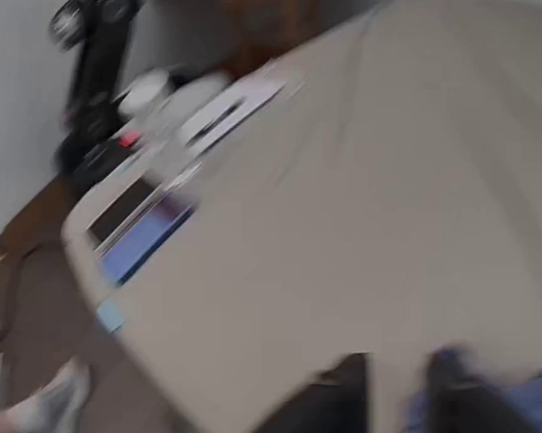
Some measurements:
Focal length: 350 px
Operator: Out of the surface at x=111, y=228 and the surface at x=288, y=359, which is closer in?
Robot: The surface at x=288, y=359
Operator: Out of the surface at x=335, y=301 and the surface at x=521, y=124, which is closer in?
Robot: The surface at x=335, y=301
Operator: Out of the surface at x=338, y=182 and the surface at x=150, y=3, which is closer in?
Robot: The surface at x=338, y=182
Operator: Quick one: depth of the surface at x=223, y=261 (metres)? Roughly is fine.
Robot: Around 0.48 m
